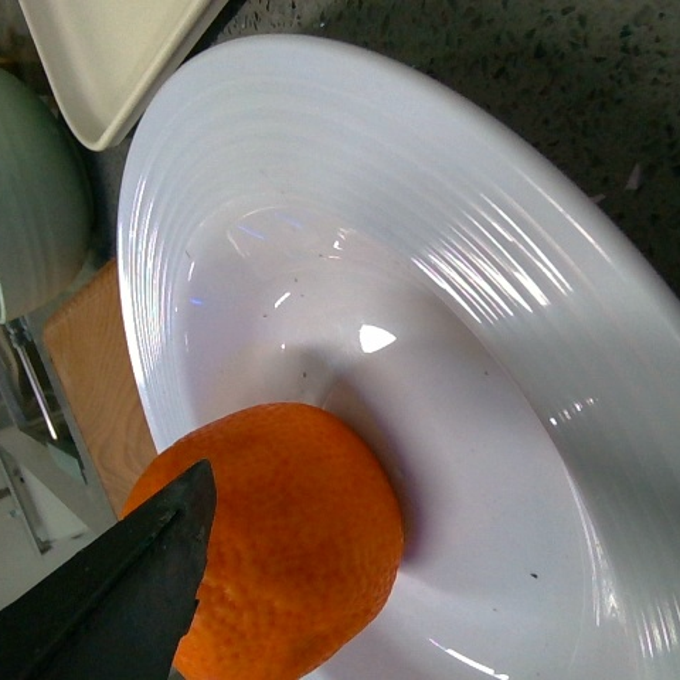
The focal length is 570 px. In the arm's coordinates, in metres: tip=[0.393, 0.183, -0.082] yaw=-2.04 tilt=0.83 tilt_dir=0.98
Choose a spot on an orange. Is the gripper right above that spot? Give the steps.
Orange: at (308, 534)
Where the gripper would land: (519, 422)
Error right in the image ≈ -0.030 m
Error up in the image ≈ -0.031 m
Image right, in the arm's axes = (cos(yaw), sin(yaw)) = (cos(-2.04), sin(-2.04)) = (-0.452, -0.892)
Image up, in the arm's axes = (-sin(yaw), cos(yaw)) = (0.892, -0.452)
Move = error right · image right + error up · image up = -0.030 · (-0.452, -0.892) + (-0.031) · (0.892, -0.452) = (-0.014, 0.041) m
New position = tip + move = (0.393, 0.183) + (-0.014, 0.041) = (0.379, 0.224) m
Length of the move = √((-0.014)² + 0.041²) = 0.043 m
Lined up (within 0.02 m)? 0.043 ≥ 0.02, so no
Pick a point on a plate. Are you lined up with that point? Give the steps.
Plate: at (346, 262)
Where the gripper would land: (519, 422)
Error right in the image ≈ -0.048 m
Error up in the image ≈ 0.025 m
Image right, in the arm's axes = (cos(yaw), sin(yaw)) = (cos(-2.04), sin(-2.04)) = (-0.452, -0.892)
Image up, in the arm's axes = (-sin(yaw), cos(yaw)) = (0.892, -0.452)
Move = error right · image right + error up · image up = -0.048 · (-0.452, -0.892) + 0.025 · (0.892, -0.452) = (0.044, 0.032) m
New position = tip + move = (0.393, 0.183) + (0.044, 0.032) = (0.437, 0.215) m
Length of the move = √(0.044² + 0.032²) = 0.054 m
Lined up (within 0.02 m)? 0.054 ≥ 0.02, so no
